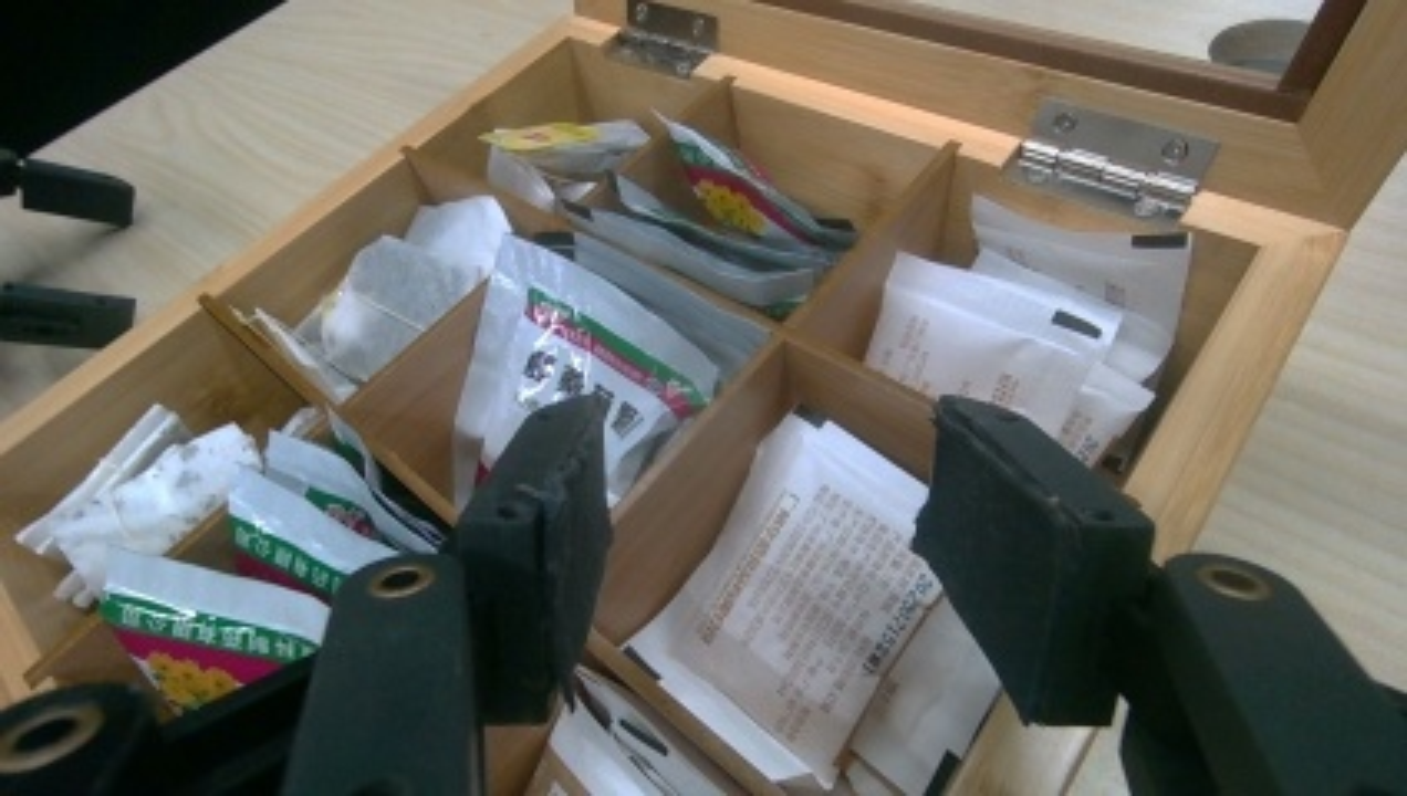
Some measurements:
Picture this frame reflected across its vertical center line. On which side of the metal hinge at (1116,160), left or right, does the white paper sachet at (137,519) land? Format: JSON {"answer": "right"}
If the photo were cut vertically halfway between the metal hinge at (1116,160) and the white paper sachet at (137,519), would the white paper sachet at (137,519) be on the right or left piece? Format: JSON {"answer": "left"}
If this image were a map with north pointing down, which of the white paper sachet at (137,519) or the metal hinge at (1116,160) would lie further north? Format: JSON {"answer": "the white paper sachet"}
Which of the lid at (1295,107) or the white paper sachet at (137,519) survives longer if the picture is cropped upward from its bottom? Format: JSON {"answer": "the lid"}
